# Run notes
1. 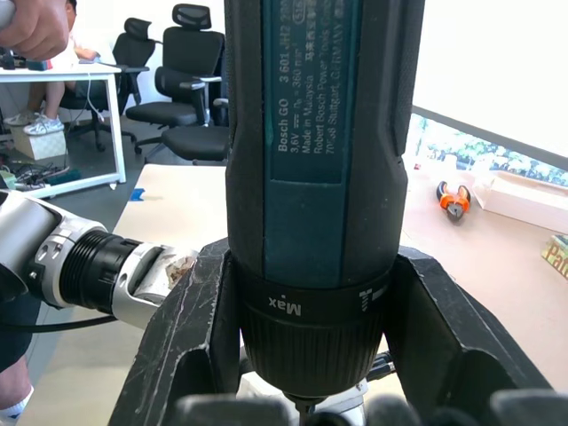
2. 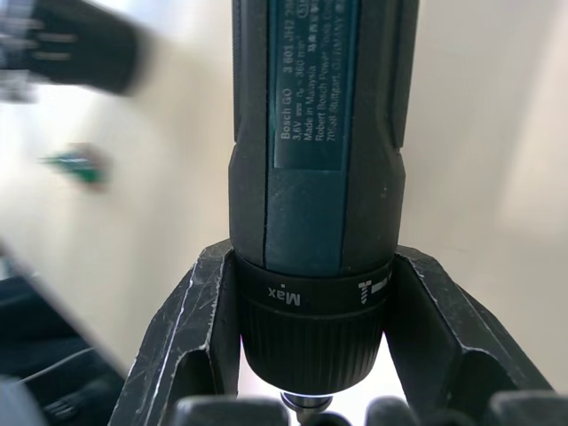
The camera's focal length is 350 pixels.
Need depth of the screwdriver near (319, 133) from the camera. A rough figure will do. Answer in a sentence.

In this image, the depth of the screwdriver near (319, 133) is roughly 6 centimeters.

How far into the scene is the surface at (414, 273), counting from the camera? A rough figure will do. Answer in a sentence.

The image puts the surface at (414, 273) at a depth of 7 centimeters.

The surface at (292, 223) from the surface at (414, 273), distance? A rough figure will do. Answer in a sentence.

distance from the surface at (292, 223) to the surface at (414, 273) is roughly 3 centimeters

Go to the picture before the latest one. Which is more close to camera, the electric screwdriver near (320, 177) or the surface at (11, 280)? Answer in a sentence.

Looking at the electric screwdriver near (320, 177) and the surface at (11, 280), the camera sits closer to the electric screwdriver near (320, 177).

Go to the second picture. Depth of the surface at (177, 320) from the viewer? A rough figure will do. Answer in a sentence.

The estimated depth of the surface at (177, 320) from the camera is 6 centimeters.

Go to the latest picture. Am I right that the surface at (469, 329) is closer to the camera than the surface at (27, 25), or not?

yes

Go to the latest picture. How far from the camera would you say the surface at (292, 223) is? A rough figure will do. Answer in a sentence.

Seen from the camera, the surface at (292, 223) lies at a depth of 7 centimeters.

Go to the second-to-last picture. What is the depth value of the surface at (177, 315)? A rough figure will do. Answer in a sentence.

In camera coordinates, the surface at (177, 315) has a depth of 6 centimeters.

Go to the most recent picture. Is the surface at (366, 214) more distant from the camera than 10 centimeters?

no

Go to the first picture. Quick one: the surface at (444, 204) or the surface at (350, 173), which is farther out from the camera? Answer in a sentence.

Of the surface at (350, 173) and the surface at (444, 204), the more distant from the viewpoint is the surface at (444, 204).

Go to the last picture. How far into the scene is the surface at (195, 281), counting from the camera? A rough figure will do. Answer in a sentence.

In camera coordinates, the surface at (195, 281) has a depth of 7 centimeters.

